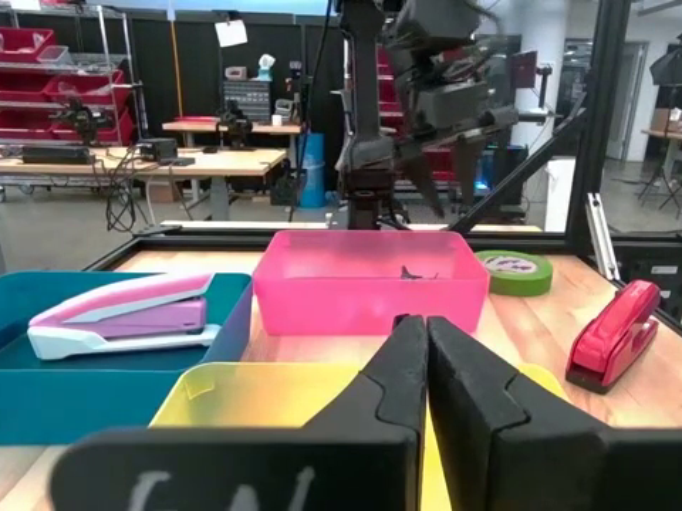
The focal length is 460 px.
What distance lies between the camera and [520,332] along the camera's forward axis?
497 millimetres

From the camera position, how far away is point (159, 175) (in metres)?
2.024

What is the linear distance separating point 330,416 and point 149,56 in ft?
16.910

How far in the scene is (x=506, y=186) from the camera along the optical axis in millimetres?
716

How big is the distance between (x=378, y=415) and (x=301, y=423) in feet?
0.925

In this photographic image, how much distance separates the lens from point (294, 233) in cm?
63.5

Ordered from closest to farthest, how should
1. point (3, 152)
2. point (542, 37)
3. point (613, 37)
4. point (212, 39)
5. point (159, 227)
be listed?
point (613, 37) < point (159, 227) < point (3, 152) < point (542, 37) < point (212, 39)

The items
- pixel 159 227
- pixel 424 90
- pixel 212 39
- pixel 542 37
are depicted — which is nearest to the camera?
pixel 424 90

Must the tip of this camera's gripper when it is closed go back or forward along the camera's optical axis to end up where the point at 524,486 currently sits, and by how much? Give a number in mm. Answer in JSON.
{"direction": "back", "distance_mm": 61}

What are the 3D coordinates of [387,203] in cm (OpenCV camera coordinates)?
(7.7, -8.4, 74.5)

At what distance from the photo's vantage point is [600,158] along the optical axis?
0.688m

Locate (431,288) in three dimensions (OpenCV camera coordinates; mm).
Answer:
(95, 35, 472)

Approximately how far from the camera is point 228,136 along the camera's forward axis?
277.3 centimetres

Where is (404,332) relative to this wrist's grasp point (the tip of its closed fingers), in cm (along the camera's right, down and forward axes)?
(-0.8, -0.4, -1.5)

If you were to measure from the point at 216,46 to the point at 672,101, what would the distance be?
14.775 feet

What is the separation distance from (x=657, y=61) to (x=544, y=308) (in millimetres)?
5017

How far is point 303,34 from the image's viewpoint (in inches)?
175.46

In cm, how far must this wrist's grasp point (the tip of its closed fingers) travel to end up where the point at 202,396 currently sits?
25.4

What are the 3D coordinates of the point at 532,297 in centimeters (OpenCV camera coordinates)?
(25.4, 5.6, 58.8)

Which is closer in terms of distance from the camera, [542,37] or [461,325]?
[461,325]

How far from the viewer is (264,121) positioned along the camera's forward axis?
468.8cm

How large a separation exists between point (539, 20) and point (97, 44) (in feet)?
12.252

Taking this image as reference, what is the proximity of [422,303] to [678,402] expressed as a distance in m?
0.249

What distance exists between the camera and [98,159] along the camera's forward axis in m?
2.199

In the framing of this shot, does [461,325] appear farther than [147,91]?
No

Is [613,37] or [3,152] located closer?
[613,37]

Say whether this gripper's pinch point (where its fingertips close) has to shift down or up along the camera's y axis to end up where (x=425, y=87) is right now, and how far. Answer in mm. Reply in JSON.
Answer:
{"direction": "up", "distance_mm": 189}
